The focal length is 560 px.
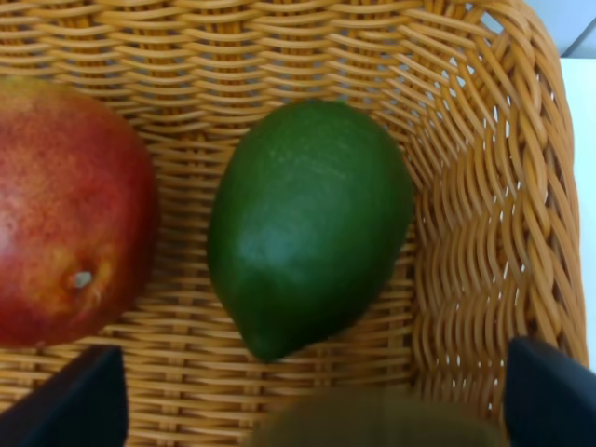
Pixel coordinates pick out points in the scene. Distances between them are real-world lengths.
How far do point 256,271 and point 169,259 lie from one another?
63 millimetres

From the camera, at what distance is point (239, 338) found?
0.656 ft

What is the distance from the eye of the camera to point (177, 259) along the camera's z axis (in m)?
0.207

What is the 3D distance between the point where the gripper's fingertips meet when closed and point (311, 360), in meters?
0.079

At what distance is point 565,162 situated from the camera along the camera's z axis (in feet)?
0.484

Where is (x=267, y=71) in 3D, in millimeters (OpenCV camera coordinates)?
(-10, -51, 185)

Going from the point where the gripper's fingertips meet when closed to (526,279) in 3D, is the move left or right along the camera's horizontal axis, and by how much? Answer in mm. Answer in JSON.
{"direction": "right", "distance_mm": 55}

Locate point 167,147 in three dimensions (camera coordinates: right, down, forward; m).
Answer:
(-0.049, -0.030, 0.212)

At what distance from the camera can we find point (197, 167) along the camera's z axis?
0.700 feet

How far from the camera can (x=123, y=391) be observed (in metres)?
0.102

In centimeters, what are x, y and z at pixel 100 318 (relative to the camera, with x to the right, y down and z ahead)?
(-5.2, 2.4, 15.0)

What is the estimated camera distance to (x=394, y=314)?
200 mm

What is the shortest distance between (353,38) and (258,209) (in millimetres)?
63

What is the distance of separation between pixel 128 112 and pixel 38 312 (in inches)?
3.56

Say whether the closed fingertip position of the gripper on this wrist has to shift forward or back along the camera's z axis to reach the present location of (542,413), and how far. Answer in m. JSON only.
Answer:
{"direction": "back", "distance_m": 0.030}

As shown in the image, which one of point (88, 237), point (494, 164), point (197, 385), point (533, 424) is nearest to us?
point (533, 424)

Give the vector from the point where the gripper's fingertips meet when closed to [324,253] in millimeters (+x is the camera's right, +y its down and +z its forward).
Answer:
(3, -24, 33)

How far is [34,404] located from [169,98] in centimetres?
13.0

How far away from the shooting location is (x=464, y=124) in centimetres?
17.7

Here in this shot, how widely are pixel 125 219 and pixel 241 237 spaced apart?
1.26 inches

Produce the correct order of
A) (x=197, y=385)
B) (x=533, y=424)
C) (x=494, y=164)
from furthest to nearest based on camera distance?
(x=197, y=385), (x=494, y=164), (x=533, y=424)

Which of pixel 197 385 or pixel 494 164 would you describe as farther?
pixel 197 385

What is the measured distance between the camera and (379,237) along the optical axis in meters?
0.160

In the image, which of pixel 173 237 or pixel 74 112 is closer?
pixel 74 112

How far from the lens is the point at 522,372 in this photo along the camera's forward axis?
0.101 metres

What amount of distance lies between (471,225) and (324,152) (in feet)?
0.166
